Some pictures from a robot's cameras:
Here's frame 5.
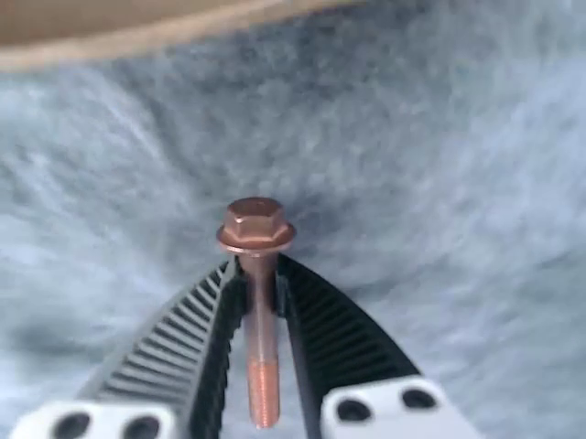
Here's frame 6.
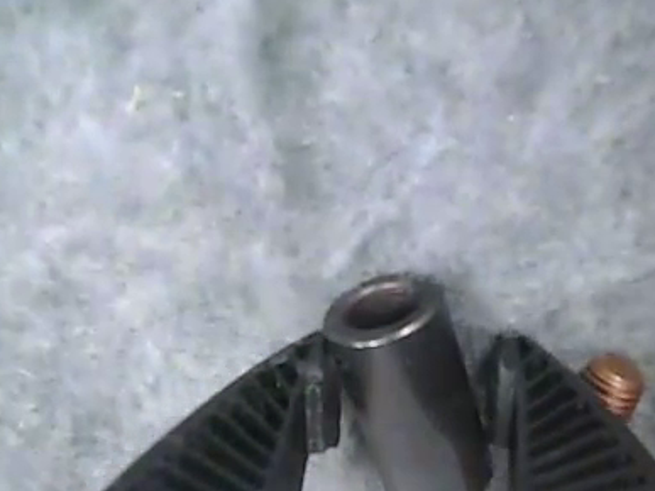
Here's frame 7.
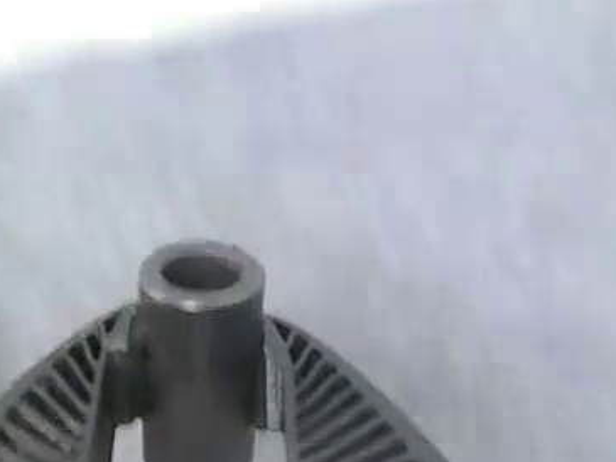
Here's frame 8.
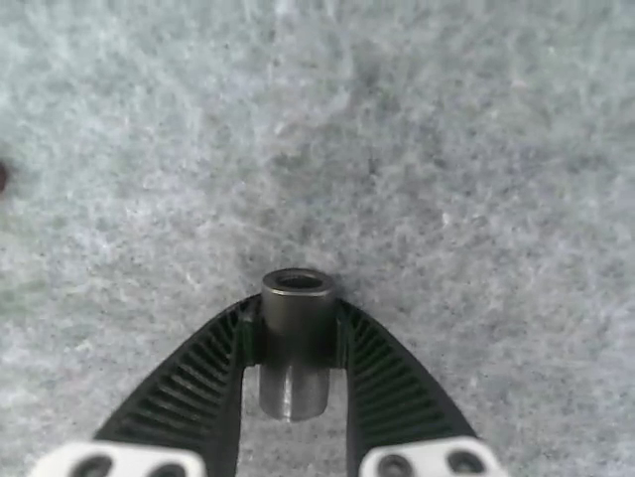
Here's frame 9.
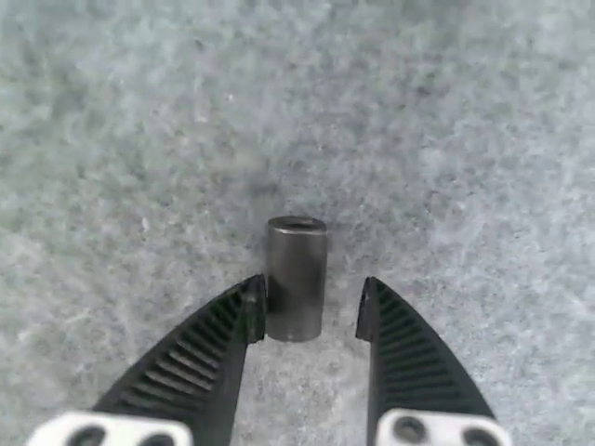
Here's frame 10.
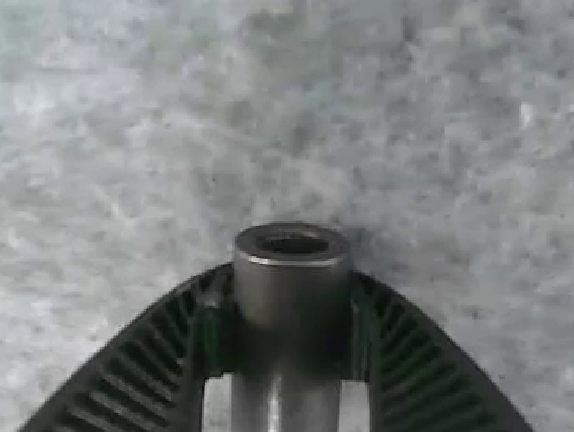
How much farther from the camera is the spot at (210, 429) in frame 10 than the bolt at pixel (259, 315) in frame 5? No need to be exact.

0.02m.

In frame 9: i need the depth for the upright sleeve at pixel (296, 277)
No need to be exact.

Approx. 0.12m.

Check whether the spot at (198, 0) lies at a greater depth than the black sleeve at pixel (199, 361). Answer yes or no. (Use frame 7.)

Yes.

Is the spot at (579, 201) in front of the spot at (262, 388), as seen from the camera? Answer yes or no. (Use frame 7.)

No.

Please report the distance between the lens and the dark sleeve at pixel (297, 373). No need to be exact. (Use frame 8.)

Approx. 0.11m.

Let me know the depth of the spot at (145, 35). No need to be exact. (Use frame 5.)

Approx. 0.11m.

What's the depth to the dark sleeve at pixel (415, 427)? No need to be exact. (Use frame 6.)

Approx. 0.11m.

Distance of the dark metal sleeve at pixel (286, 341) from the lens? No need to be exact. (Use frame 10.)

Approx. 0.11m.

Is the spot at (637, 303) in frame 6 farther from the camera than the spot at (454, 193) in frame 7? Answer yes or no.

No.

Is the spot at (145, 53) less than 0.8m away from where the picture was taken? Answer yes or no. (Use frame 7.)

Yes.

